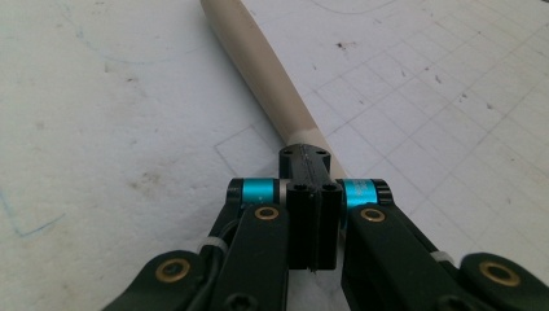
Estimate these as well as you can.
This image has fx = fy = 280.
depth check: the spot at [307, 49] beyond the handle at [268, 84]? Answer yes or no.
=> yes
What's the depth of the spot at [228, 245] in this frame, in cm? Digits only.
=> 6.7
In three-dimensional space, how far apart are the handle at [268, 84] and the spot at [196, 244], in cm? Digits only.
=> 6.5
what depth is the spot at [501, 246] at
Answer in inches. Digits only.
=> 4.3
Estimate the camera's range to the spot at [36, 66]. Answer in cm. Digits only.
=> 12.9
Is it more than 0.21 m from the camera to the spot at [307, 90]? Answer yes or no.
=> no
